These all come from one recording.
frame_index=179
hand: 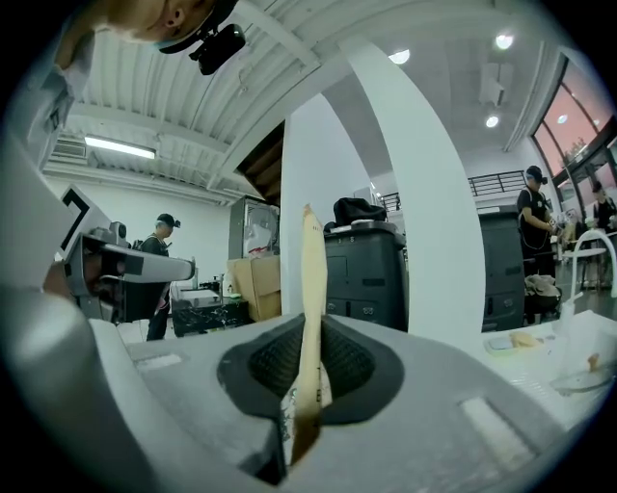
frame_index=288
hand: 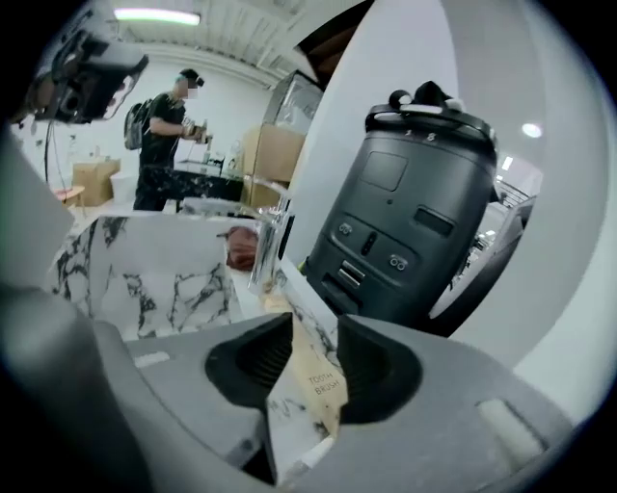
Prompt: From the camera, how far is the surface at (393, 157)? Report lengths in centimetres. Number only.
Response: 41

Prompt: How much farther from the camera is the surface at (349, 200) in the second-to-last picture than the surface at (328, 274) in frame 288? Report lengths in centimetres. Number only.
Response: 31

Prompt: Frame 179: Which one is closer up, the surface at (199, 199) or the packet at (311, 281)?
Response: packet at (311, 281)

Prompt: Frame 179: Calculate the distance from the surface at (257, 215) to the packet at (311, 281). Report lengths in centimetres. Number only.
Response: 193

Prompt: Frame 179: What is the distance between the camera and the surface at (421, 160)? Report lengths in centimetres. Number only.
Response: 35

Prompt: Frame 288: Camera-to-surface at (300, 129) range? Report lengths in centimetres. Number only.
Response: 126

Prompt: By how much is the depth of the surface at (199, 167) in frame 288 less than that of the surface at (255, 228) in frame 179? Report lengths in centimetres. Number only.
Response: 91

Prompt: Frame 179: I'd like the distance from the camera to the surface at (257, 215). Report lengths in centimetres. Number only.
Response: 186

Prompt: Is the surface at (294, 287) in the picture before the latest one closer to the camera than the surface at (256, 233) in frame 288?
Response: no

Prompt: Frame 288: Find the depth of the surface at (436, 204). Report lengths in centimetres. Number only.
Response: 33

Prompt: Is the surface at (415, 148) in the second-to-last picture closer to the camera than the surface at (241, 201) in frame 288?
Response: yes

